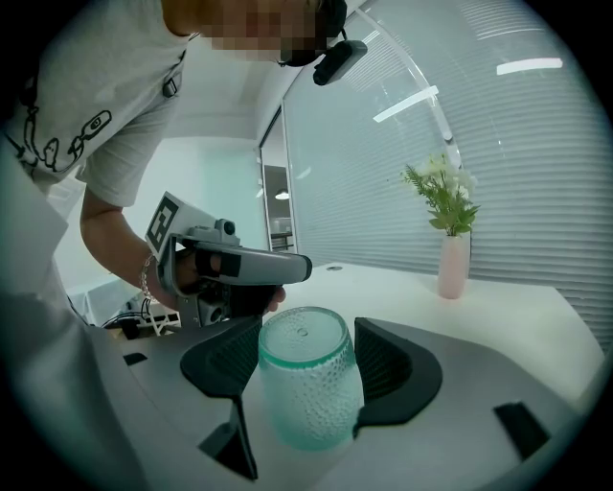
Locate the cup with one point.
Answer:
(305, 385)

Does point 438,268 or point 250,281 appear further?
point 438,268

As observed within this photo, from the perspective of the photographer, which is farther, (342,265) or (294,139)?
(294,139)

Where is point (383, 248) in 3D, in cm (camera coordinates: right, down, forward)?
(32.9, 1.2, 58.9)

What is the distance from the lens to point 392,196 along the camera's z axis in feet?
1.700

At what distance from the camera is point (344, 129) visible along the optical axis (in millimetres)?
637

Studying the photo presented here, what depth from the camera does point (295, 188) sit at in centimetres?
112.4

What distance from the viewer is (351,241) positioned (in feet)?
2.415

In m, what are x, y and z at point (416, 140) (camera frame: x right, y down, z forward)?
(0.393, -0.383, 0.384)

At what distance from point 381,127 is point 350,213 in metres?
0.429

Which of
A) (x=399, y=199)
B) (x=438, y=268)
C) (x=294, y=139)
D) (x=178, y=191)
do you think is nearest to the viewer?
(x=438, y=268)

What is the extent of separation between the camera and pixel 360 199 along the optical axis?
65.1 centimetres

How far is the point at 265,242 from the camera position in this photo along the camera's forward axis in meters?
2.028

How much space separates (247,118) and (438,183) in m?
2.750

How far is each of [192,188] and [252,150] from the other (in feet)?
3.314

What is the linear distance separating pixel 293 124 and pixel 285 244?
66.71 inches

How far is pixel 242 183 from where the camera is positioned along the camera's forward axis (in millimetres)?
1818

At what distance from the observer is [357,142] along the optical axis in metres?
0.593
